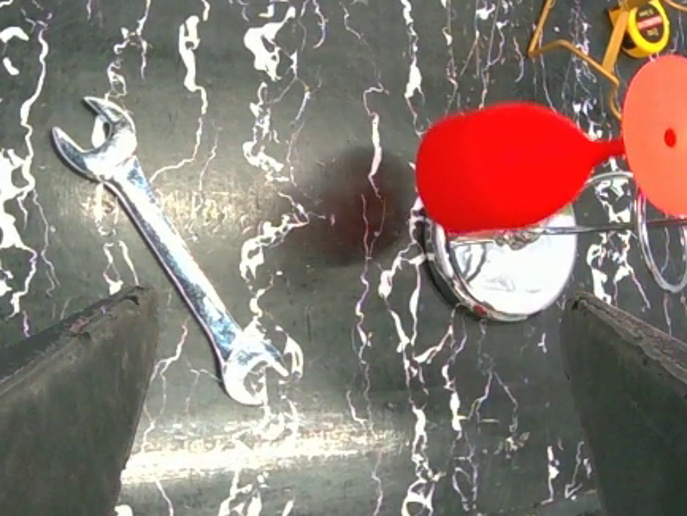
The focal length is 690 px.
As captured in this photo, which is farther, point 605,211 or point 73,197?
point 605,211

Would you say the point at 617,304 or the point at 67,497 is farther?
the point at 617,304

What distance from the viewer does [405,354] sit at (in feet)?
1.718

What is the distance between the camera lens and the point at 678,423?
9.5cm

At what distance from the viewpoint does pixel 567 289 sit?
597 millimetres

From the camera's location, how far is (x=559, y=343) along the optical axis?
0.590 meters

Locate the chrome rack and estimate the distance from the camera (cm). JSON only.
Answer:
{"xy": [502, 278], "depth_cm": 54.7}

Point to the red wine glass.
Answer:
[502,167]

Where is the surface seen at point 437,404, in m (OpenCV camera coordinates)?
(0.073, 0.112, 0.534)

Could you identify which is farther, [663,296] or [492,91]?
[663,296]

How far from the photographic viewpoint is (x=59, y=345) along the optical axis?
0.109 metres

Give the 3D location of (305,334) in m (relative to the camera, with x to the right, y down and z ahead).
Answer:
(-0.026, 0.053, 0.490)

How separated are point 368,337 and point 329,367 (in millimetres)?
38

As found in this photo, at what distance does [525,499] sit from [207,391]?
28.5 cm

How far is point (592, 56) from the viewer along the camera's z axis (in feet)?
2.058

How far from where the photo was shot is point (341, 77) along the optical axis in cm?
51.2

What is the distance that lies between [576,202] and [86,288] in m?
0.414

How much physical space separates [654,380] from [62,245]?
0.389 meters

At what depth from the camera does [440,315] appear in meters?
0.539
